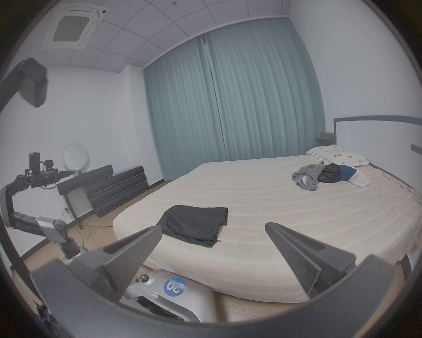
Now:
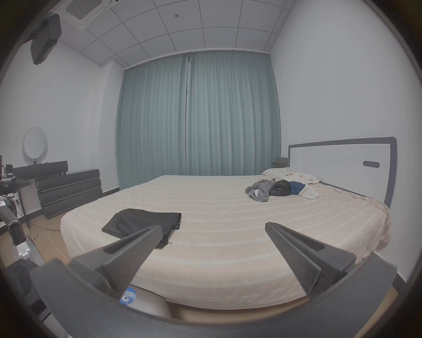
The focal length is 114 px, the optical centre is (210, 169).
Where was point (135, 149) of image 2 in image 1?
[173, 142]
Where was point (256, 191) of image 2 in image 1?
[304, 177]
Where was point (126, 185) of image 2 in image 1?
[170, 176]
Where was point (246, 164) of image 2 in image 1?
[288, 142]
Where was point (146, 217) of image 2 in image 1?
[194, 214]
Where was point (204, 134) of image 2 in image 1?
[239, 115]
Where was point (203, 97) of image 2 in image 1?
[230, 76]
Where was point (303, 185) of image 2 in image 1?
[354, 170]
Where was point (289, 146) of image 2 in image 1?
[334, 120]
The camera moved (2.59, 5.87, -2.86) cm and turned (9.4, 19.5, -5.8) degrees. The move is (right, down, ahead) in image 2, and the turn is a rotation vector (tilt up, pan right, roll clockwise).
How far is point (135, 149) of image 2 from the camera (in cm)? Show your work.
In image 1: (173, 142)
Lens distortion: too large to triangulate
Depth by eye ≈ 200.0 cm
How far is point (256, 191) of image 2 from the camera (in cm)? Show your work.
In image 1: (304, 177)
Lens distortion: too large to triangulate
Depth by eye ≈ 76.5 cm
